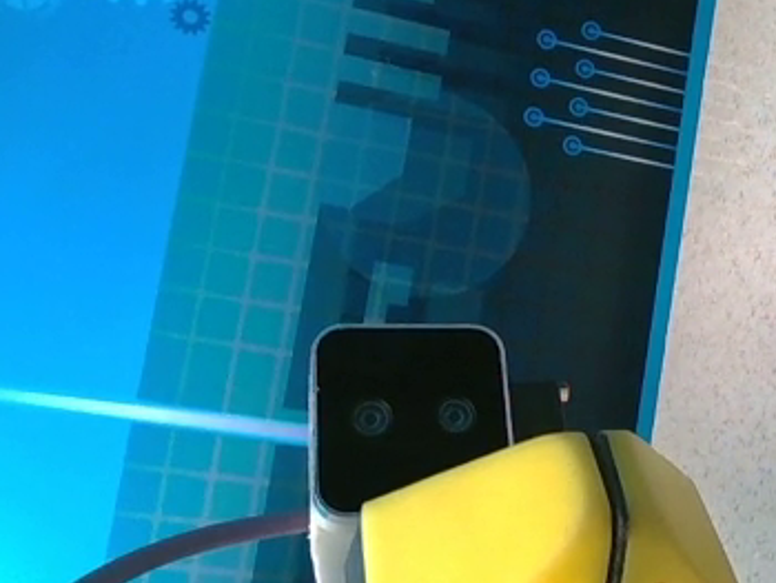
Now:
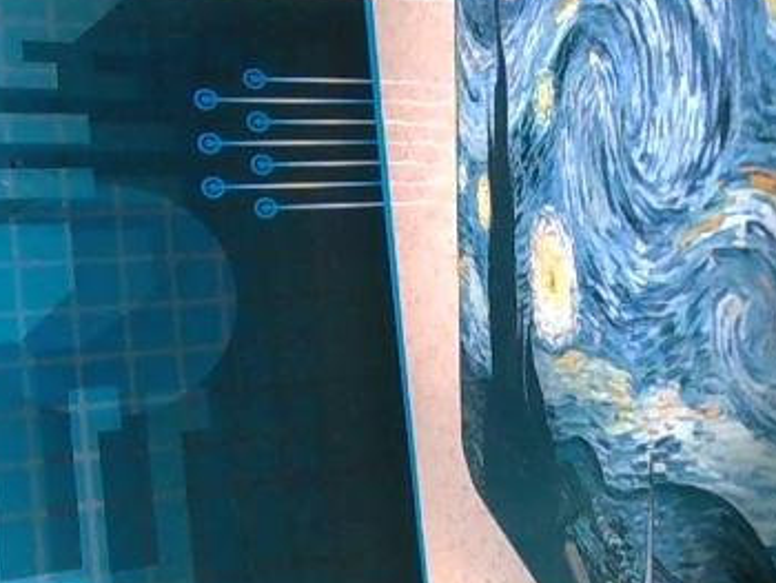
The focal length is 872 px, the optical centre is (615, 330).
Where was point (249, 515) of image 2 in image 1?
hidden
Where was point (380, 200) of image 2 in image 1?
[671, 163]
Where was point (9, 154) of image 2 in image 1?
[382, 49]
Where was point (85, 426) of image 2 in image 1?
[380, 295]
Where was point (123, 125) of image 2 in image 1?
[475, 46]
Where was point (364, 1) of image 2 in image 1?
out of view
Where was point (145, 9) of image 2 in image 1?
out of view
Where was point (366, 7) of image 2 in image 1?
out of view
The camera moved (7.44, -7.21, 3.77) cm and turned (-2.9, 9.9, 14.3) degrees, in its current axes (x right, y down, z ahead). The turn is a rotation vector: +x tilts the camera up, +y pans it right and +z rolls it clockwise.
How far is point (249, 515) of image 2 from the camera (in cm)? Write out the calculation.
Same point in image 1: hidden, so can't triangulate
Depth by eye ≈ 69.4 cm
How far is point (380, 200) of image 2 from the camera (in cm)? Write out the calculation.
Same point in image 1: (671, 163)
Lens distortion: small
With the camera's turn undone = (671, 163) rotated by (2.9, -9.9, -14.3) degrees = (472, 126)
Parallax in x = 472 − 380 = 92 px
Pixels from centre = 472 − 615 = -143 px
Depth = (focal length × move right − pixels from centre × move ahead) ÷ parallax = (872 × 7.44 − (-143) × 3.77) ÷ 92 = (6487.68 − (-539.11)) ÷ 92 = 7026.79 ÷ 92 = 76.4 cm
